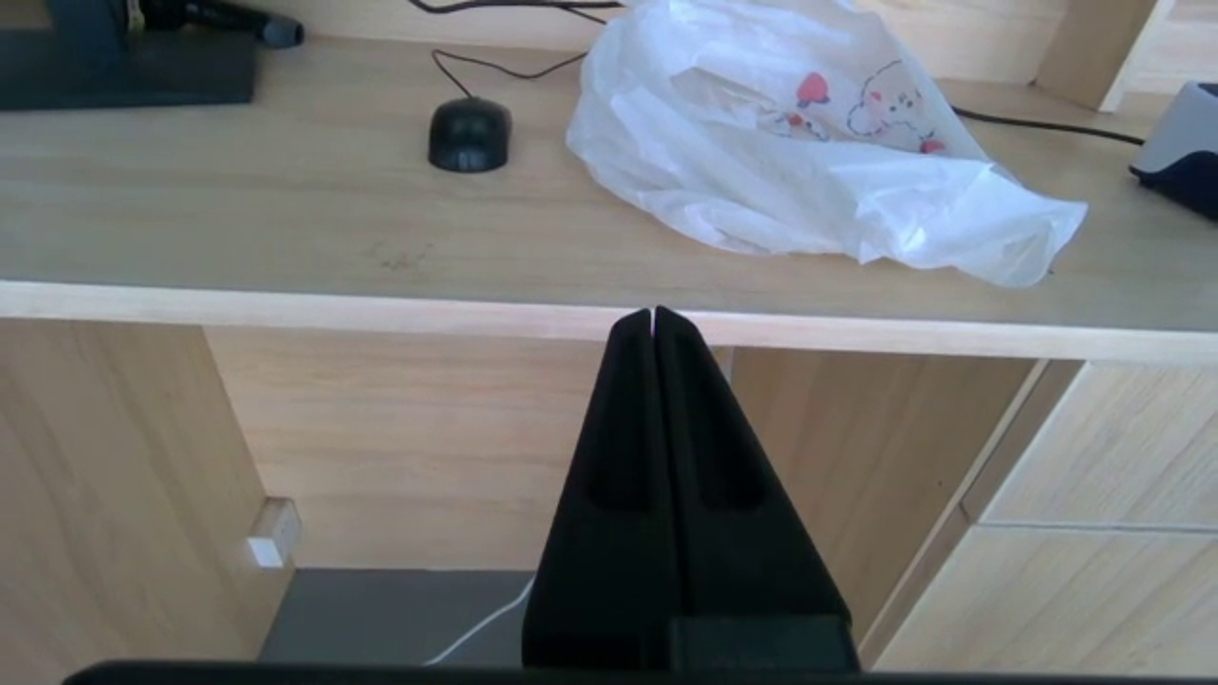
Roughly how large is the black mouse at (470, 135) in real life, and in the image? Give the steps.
Real span ≈ 4.8 cm
Opposite edges: (430, 132), (508, 138)
Span in the image = √((508 - 430)² + (138 - 132)²) = 78 px
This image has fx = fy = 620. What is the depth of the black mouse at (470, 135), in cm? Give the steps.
Distance = focal length × real span / span in the image = 620 × 4.8 / 78 = 38.2 cm
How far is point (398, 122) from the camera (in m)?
0.449
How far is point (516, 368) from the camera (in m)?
0.882
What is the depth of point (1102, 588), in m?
0.401
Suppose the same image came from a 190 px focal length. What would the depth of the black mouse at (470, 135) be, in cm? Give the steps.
Distance = focal length × real span / span in the image = 190 × 4.8 / 78 = 11.7 cm
